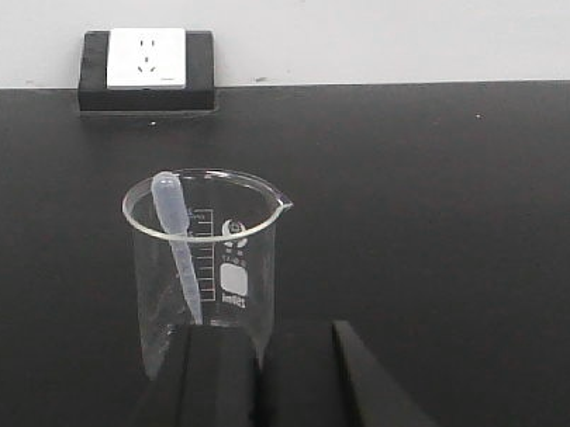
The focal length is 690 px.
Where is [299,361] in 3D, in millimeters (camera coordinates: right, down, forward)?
(2, 22, 105)

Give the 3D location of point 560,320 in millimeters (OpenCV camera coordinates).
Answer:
(159, 62, 414)

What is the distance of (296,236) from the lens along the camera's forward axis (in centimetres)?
50.2

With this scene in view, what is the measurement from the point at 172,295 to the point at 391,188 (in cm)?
30.4

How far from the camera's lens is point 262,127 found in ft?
2.343

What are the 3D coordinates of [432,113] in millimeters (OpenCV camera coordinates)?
(160, -110, 761)

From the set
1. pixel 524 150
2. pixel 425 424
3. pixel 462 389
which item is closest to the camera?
pixel 425 424

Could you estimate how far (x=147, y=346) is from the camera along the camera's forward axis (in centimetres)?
34.8

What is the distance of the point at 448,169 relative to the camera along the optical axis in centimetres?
61.8

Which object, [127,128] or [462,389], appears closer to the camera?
[462,389]

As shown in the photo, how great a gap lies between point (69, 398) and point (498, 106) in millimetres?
596

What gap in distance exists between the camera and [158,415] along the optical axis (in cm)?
9.0

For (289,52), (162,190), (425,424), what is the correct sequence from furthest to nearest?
1. (289,52)
2. (162,190)
3. (425,424)

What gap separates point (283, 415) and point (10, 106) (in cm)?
75.4

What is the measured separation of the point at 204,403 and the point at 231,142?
59.0 centimetres

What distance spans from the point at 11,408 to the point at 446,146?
464 millimetres

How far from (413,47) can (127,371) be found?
0.611 metres

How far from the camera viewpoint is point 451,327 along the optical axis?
0.406 metres

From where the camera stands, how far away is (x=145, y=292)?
325mm

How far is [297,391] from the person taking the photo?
0.323ft

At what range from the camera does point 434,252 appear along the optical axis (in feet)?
1.588

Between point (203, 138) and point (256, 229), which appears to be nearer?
point (256, 229)

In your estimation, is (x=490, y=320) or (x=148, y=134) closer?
(x=490, y=320)
